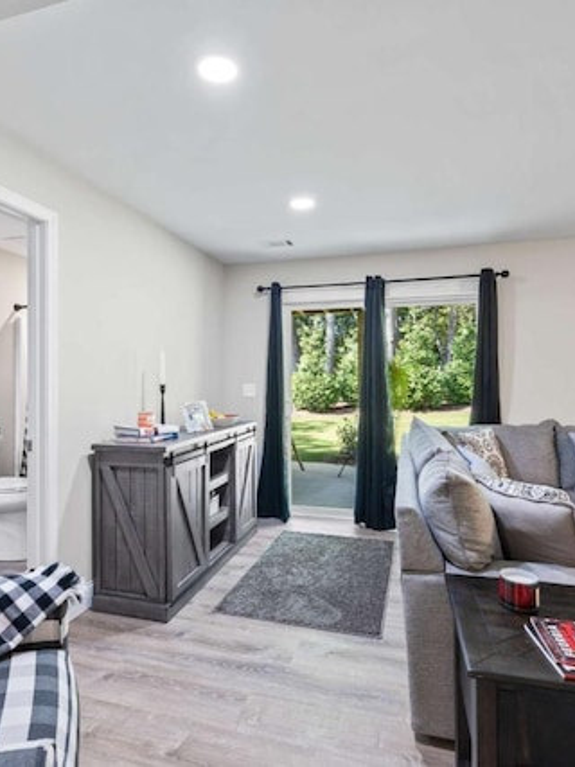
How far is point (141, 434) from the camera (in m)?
2.846
